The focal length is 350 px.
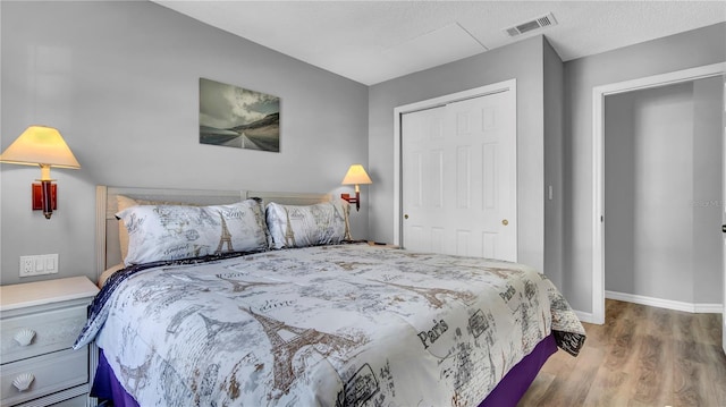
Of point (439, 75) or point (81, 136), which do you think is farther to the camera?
point (439, 75)

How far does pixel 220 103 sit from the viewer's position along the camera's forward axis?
269 centimetres

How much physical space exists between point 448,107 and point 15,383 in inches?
138

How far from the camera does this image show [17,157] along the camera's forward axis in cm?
169

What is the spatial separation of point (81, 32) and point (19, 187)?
0.97 meters

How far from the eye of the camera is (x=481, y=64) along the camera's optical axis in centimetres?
318

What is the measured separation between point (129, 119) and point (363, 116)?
7.78 ft

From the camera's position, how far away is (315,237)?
2.59 m

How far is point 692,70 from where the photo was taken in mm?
2730

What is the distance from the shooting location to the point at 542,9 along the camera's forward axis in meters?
2.45

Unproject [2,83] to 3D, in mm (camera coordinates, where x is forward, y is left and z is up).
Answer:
(1815, 1893, 632)

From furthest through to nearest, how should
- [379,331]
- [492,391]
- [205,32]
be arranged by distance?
[205,32], [492,391], [379,331]

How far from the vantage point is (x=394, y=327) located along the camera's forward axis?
959 millimetres

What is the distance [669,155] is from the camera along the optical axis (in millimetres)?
3623

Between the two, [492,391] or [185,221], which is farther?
[185,221]

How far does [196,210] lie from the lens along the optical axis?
2066 mm

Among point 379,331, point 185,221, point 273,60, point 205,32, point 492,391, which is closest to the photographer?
point 379,331

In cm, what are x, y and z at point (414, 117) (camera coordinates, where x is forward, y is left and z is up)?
(375, -56, 94)

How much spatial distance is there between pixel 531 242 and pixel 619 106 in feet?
7.49

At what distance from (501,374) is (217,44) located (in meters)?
2.87

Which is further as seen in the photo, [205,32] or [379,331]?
[205,32]

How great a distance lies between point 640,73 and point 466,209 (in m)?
1.84

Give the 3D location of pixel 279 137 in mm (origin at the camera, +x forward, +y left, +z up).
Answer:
(3137, 757, 597)
